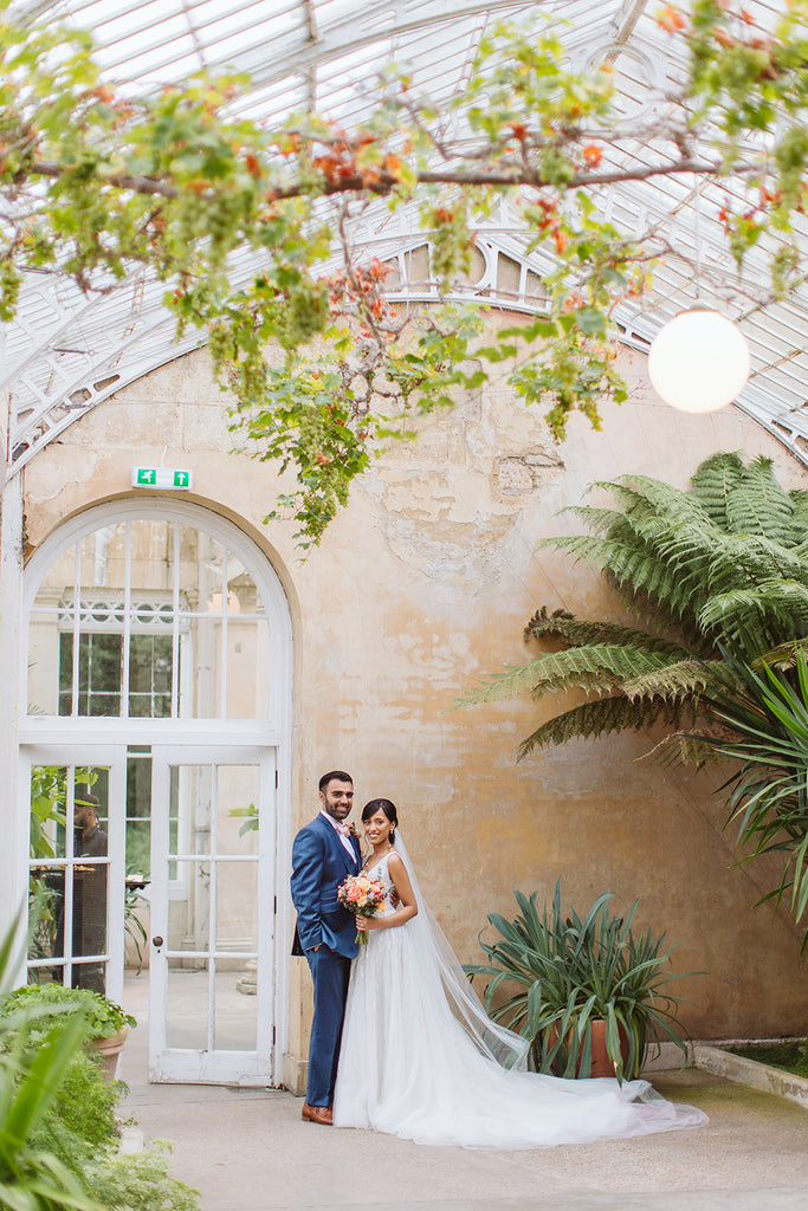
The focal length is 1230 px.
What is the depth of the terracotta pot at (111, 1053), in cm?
593.4
